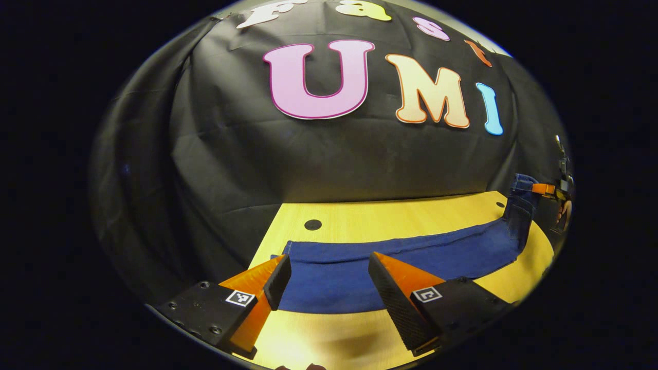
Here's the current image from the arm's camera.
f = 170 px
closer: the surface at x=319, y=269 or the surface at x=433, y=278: surface at x=433, y=278
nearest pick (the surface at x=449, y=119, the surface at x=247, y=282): surface at x=247, y=282
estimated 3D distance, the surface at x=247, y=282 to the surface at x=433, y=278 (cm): 12.7
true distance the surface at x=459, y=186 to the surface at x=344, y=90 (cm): 63.9
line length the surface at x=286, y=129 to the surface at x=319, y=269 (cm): 41.9
